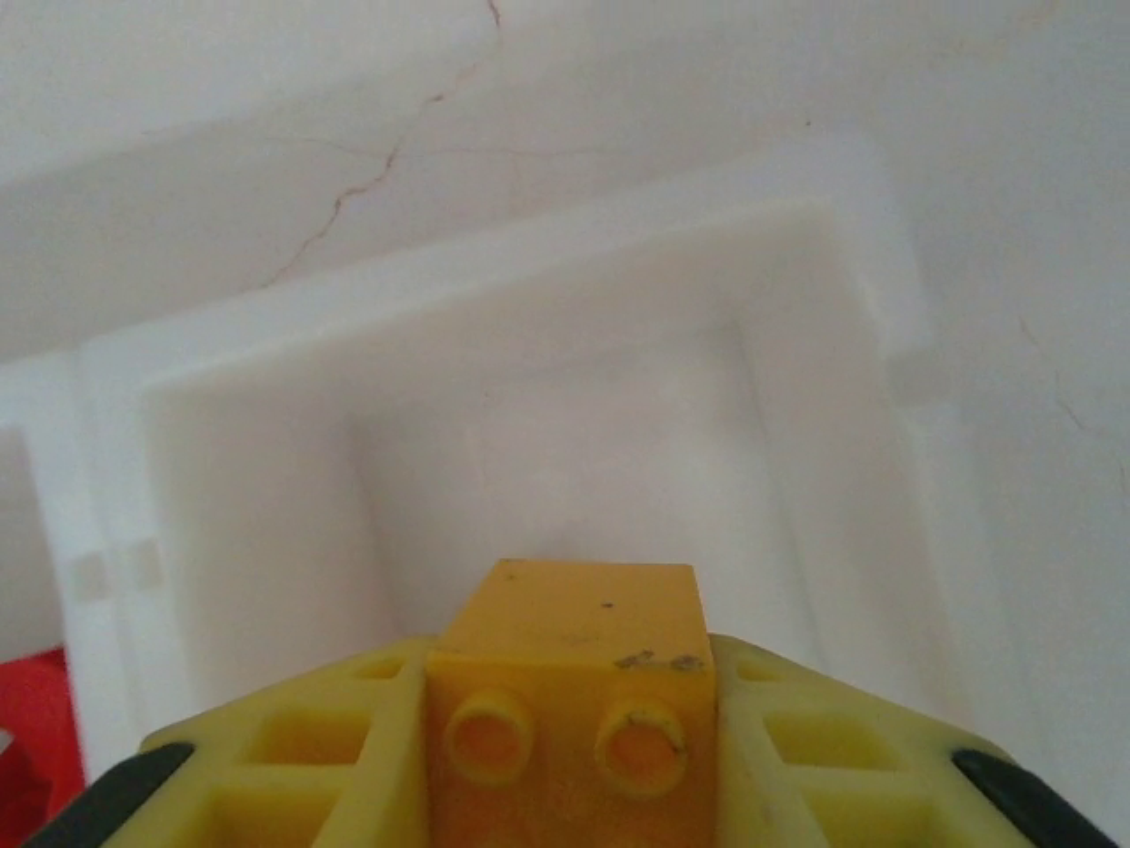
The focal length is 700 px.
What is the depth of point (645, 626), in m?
0.085
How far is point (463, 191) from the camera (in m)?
0.179
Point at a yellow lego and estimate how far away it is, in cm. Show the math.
Position in the image: (571, 679)
Opposite edges: (428, 704), (714, 704)
Size in the image = 714 - 428 = 286 px
True size ≈ 3.1 cm
Depth = focal length * true size / size in the image = 700 * 3.1 / 286 = 7.6 cm
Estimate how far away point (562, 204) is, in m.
0.176
